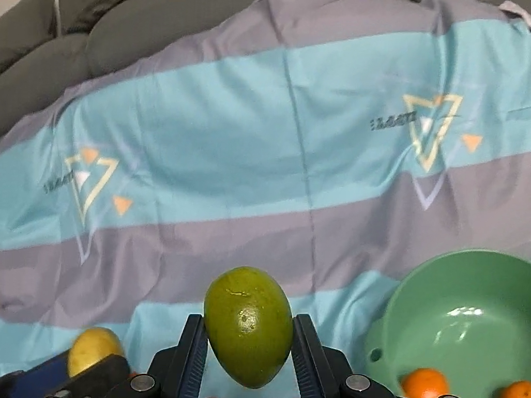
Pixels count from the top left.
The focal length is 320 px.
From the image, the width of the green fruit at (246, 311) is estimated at 3.0 cm.
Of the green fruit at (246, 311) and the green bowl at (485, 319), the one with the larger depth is the green bowl.
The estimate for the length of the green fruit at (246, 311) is 4.4 cm.
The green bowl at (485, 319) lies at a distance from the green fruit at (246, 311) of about 31.9 cm.
